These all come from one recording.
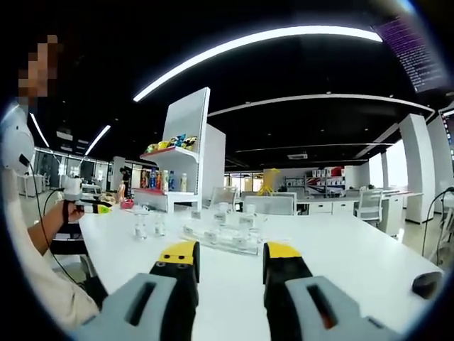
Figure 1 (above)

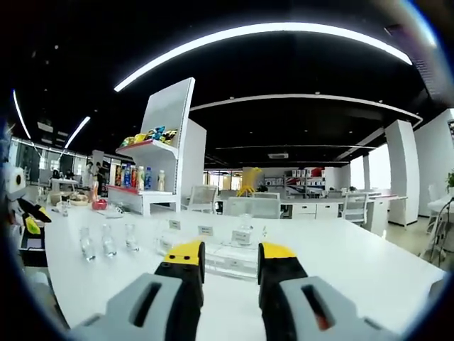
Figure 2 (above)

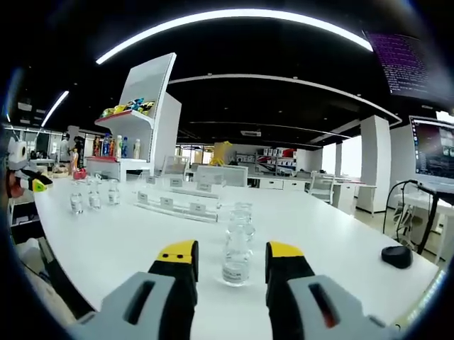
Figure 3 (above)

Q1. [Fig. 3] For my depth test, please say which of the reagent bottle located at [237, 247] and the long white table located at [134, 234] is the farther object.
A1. long white table

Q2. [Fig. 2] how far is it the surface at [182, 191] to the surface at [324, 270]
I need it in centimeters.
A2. 317

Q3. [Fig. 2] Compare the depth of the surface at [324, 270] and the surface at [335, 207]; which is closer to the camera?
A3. surface at [324, 270]

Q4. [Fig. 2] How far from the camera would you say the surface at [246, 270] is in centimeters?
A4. 31

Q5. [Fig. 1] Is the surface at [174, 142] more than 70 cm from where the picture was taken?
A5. yes

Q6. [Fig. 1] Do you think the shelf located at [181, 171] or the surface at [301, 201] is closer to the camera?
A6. shelf located at [181, 171]

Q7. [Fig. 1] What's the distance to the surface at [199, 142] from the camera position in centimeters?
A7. 143

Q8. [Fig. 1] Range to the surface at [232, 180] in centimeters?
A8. 558

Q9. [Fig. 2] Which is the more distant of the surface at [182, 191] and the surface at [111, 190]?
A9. surface at [182, 191]

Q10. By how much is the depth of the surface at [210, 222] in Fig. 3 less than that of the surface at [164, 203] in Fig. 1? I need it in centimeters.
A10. 66

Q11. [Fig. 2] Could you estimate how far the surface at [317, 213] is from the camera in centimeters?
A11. 206

